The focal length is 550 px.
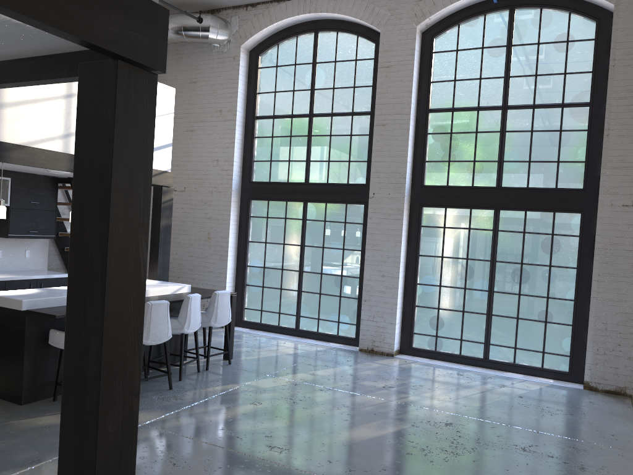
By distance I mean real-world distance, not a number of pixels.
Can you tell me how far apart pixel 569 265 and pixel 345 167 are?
3.53m

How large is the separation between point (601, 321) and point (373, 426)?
351cm

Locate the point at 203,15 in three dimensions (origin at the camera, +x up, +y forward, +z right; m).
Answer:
(3.78, 8.99, -1.85)

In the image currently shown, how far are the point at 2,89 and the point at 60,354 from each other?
2551 mm

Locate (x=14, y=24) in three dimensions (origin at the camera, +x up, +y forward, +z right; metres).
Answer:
(0.64, 1.57, -0.87)

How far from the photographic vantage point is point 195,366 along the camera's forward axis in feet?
21.9

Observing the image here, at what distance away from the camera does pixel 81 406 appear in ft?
5.22

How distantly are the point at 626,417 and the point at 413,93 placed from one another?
4892 millimetres

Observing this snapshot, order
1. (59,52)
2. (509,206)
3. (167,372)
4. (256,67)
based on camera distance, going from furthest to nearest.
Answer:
(256,67)
(509,206)
(167,372)
(59,52)

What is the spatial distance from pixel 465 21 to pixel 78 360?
7666mm

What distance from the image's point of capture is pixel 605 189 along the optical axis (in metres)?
6.72

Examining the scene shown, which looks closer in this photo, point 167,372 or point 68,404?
point 68,404

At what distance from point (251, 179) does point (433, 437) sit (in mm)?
5769

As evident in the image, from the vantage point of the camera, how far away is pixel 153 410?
16.5ft

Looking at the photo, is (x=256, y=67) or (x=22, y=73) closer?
(x=22, y=73)

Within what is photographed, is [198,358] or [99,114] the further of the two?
[198,358]

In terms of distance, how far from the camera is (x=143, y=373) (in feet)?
20.4

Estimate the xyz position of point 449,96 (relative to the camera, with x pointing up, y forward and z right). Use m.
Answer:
(2.16, 7.90, 1.91)

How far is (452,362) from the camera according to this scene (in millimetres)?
7805

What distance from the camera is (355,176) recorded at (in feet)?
28.1

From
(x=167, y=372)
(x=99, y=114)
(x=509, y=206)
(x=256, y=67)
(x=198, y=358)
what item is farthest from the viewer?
(x=256, y=67)

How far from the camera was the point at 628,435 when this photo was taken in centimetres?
521

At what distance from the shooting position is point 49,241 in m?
8.81
